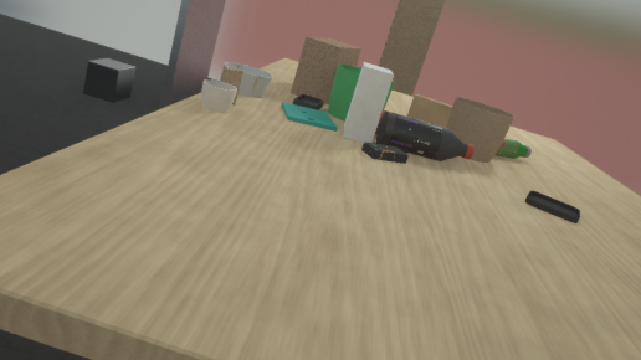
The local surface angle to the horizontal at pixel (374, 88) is 90°.
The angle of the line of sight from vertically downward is 71°.
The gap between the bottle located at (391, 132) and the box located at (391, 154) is 2.1 cm.
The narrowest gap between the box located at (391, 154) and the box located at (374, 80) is 3.7 cm.
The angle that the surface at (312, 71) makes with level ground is 90°.
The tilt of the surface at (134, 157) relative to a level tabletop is 0°.
